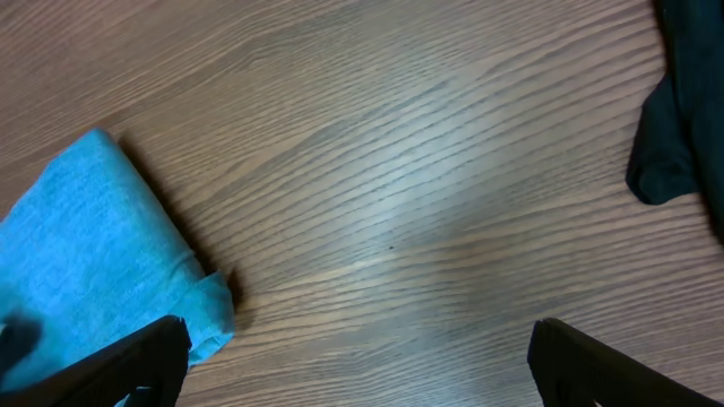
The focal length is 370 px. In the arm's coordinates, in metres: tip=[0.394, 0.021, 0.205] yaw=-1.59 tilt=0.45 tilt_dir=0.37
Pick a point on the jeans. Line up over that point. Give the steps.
Jeans: at (78, 260)
Where the gripper would land: (407, 241)
Offset right in the image ≈ -0.290 m
Offset up in the image ≈ -0.022 m
Image right, in the arm's axes = (cos(yaw), sin(yaw)) = (cos(-1.59), sin(-1.59)) = (-0.019, -1.000)
Image up, in the arm's axes = (-sin(yaw), cos(yaw)) = (1.000, -0.019)
Move = offset right * image right + offset up * image up = -0.290 * (-0.019, -1.000) + (-0.022) * (1.000, -0.019) = (-0.016, 0.290) m
Goal = tip + move = (0.394, 0.021) + (-0.016, 0.290) = (0.378, 0.311) m
Length of the move = sqrt((-0.016)^2 + 0.290^2) = 0.290 m
Lined up before the move (within 0.02 m)? 0.290 >= 0.02, so no
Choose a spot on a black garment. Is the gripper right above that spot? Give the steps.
Black garment: at (679, 113)
Where the gripper would land: (407, 241)
Offset right in the image ≈ 0.188 m
Offset up in the image ≈ 0.096 m
Image right, in the arm's axes = (cos(yaw), sin(yaw)) = (cos(-1.59), sin(-1.59)) = (-0.019, -1.000)
Image up, in the arm's axes = (-sin(yaw), cos(yaw)) = (1.000, -0.019)
Move = offset right * image right + offset up * image up = 0.188 * (-0.019, -1.000) + 0.096 * (1.000, -0.019) = (0.092, -0.190) m
Goal = tip + move = (0.394, 0.021) + (0.092, -0.190) = (0.486, -0.169) m
Length of the move = sqrt(0.092^2 + (-0.190)^2) = 0.211 m
Lined up (within 0.02 m)? 0.211 >= 0.02, so no
